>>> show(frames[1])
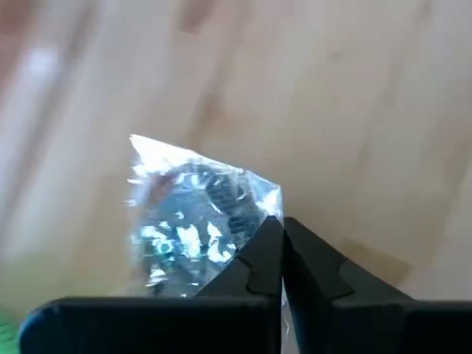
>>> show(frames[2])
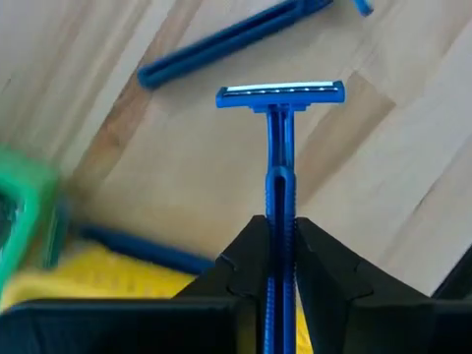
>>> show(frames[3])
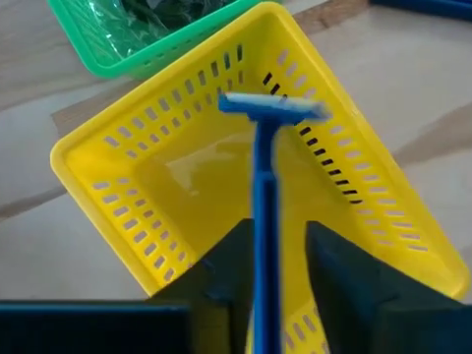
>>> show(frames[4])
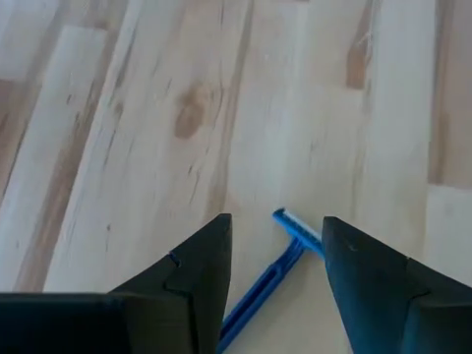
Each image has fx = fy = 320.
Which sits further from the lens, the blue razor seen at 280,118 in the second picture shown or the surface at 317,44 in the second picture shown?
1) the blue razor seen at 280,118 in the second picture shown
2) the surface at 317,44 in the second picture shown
2

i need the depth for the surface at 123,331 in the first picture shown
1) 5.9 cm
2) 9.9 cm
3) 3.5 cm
3

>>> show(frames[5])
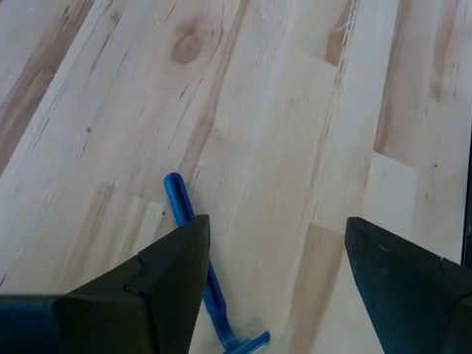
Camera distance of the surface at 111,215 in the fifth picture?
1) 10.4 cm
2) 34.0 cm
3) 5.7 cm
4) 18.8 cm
4

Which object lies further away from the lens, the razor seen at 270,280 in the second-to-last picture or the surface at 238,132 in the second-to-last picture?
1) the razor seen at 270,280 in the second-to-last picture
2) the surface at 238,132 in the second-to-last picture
2

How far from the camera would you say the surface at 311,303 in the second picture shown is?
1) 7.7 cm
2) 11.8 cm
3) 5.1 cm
1

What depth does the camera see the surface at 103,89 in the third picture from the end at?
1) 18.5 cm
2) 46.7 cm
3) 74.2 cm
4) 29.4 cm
1

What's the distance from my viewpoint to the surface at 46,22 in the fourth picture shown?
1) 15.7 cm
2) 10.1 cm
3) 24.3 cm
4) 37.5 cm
3

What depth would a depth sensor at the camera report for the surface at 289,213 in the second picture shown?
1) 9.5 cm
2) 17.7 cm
1

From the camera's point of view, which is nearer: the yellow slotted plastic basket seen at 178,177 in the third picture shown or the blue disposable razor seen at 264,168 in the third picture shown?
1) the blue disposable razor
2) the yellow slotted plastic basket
1

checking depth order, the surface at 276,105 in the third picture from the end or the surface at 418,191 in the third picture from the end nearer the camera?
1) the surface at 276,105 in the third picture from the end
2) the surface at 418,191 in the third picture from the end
1

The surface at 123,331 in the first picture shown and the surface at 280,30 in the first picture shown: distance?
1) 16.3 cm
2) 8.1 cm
1

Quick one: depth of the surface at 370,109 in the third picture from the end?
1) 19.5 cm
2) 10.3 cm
1

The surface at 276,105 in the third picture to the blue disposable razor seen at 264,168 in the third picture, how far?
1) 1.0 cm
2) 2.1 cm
2

